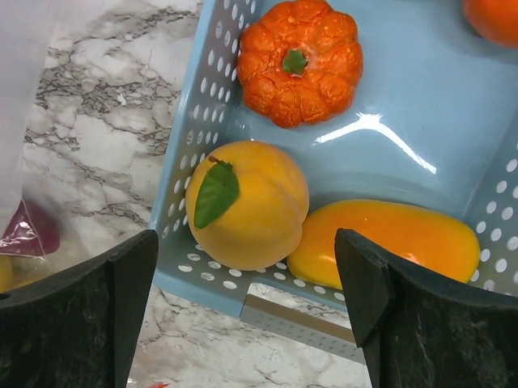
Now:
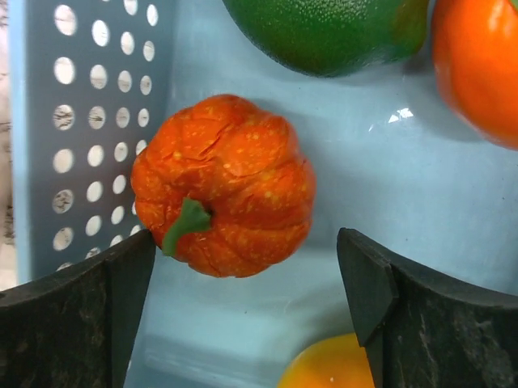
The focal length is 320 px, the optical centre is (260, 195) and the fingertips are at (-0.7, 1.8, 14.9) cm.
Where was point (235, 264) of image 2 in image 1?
[314, 101]
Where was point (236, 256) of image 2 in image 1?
[316, 94]
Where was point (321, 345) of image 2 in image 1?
[357, 200]
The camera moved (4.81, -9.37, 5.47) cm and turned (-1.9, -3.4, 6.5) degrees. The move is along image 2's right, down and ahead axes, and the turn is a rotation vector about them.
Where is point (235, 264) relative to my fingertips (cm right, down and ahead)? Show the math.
Same point in image 1: (314, 101)
Lens distortion: small
Corrected for the turn = (314, 101) rotated by (1.9, 3.4, -6.5) degrees = (322, 82)
Disparity in y = 82 - 264 = -182 px
Pixels from centre = 82 - 195 = -113 px
Depth = (focal length * move down - pixels from centre * move ahead) / disparity = (320 * (-9.37) - (-113) * 5.47) / (-182) = (-2998.4 - (-618.11)) / (-182) = -2380.29 / (-182) = 13.1 cm
Right of the camera = (x - centre x) * depth / focal length = (235 - 260) * 13.1 / 320 = -1.0 cm
Down from the camera = (y - centre y) * depth / focal length = (264 - 195) * 13.1 / 320 = 2.8 cm
Offset = (right, down, depth) - fingertips = (-1.0, 2.8, 13.1) - (-0.7, 1.8, 14.9) = (-0.3, 1.0, -1.8) cm
Between the fingers? yes
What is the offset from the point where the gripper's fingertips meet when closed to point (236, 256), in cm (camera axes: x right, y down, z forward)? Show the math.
Same point in image 1: (316, 94)
Lens distortion: small
Corrected for the turn = (316, 94) rotated by (1.9, 3.4, -6.5) degrees = (324, 74)
Disparity in y = 74 - 256 = -182 px
Pixels from centre = 74 - 195 = -121 px
Depth = (focal length * move down - pixels from centre * move ahead) / disparity = (320 * (-9.37) - (-121) * 5.47) / (-182) = (-2998.4 - (-661.87)) / (-182) = -2336.53 / (-182) = 12.8 cm
Right of the camera = (x - centre x) * depth / focal length = (236 - 260) * 12.8 / 320 = -1.0 cm
Down from the camera = (y - centre y) * depth / focal length = (256 - 195) * 12.8 / 320 = 2.4 cm
Offset = (right, down, depth) - fingertips = (-1.0, 2.4, 12.8) - (-0.7, 1.8, 14.9) = (-0.3, 0.6, -2.1) cm
Between the fingers? maybe
